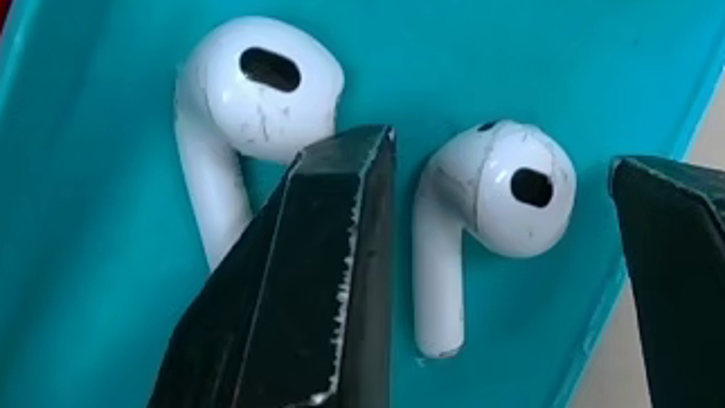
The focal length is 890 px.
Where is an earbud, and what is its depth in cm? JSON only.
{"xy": [498, 181], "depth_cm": 9.9}
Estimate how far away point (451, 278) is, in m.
0.106
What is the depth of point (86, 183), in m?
0.100
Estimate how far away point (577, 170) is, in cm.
11.4
